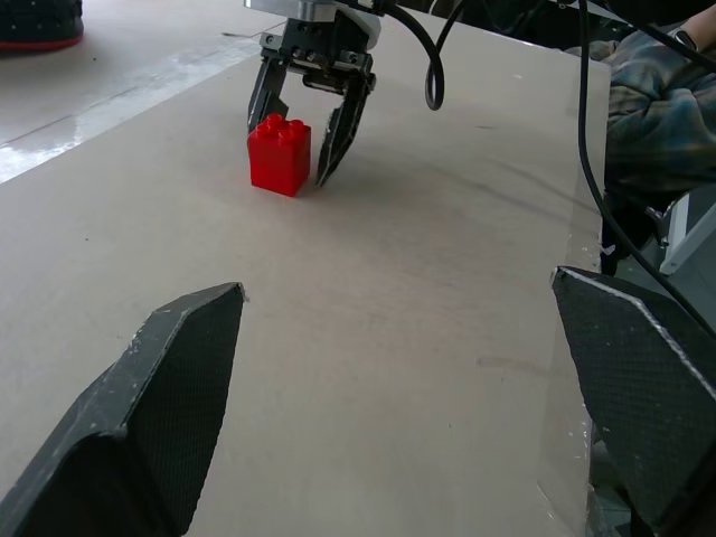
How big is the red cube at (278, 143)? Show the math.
Actual span ≈ 4.8 cm
Endpoints: (277, 191), (280, 115)
Apparent span = √((280 - 277)² + (191 - 115)²) = 76 px
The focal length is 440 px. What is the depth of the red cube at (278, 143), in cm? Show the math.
Depth = focal length × actual span / apparent span = 440 × 4.8 / 76 = 27.8 cm
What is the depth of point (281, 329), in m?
0.214
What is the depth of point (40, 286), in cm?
21.5
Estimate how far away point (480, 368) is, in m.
0.210
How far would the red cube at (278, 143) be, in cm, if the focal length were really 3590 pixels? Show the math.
Depth = focal length × actual span / apparent span = 3590 × 4.8 / 76 = 226.7 cm
